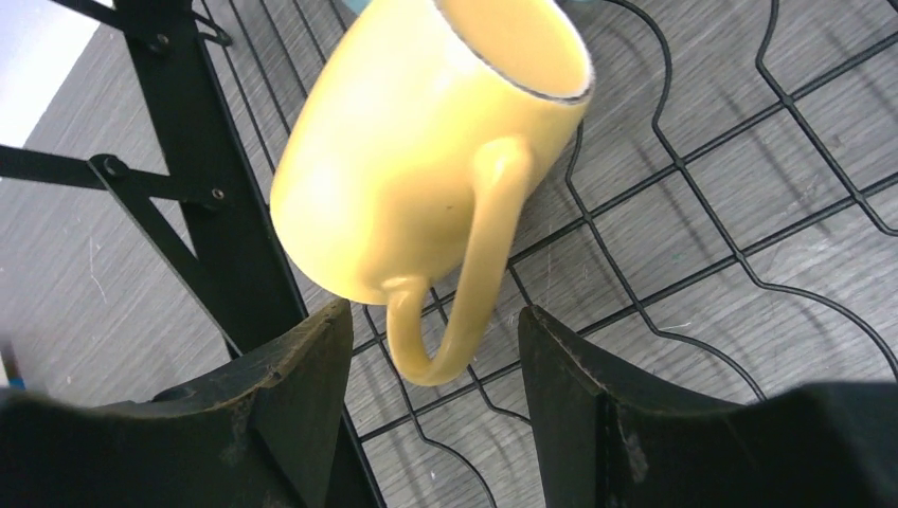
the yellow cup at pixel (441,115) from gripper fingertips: 6.4cm
